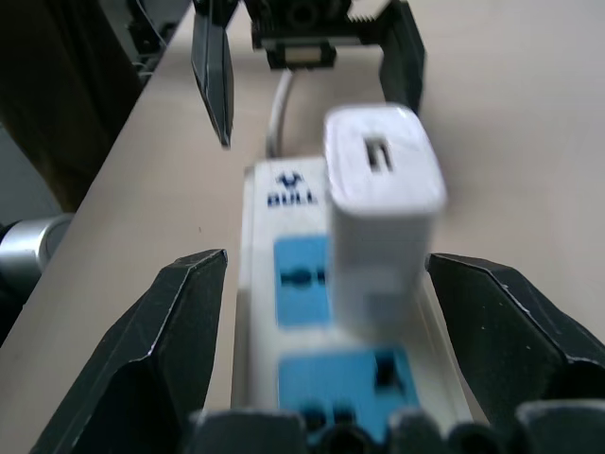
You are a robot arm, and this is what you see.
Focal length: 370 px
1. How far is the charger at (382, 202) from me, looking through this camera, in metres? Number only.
0.08
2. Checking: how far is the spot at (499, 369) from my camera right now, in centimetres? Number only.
7
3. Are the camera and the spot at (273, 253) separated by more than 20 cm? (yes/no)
no
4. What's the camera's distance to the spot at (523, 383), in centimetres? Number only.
7
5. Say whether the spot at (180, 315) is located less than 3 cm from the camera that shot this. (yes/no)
no
